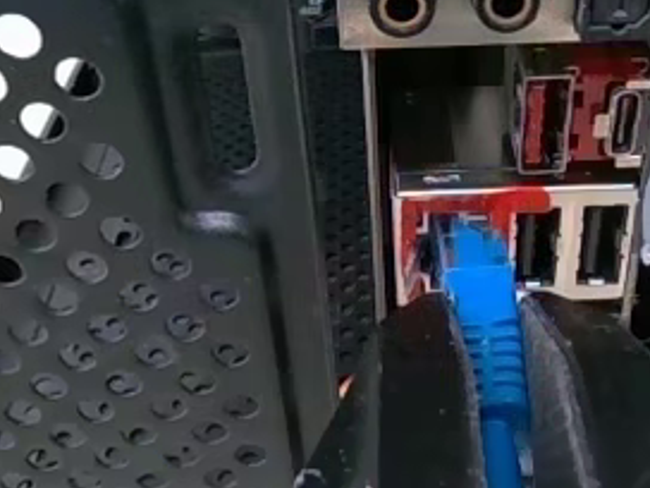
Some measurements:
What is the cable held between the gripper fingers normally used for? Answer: Connecting to a wired network
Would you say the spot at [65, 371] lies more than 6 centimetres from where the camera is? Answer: yes
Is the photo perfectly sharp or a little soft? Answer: A little soft
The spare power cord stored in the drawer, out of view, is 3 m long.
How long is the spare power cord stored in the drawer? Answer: 3 m
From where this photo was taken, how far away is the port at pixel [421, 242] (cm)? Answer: About 12.3 centimetres.
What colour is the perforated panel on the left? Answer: The perforated panel is black or dark grey.
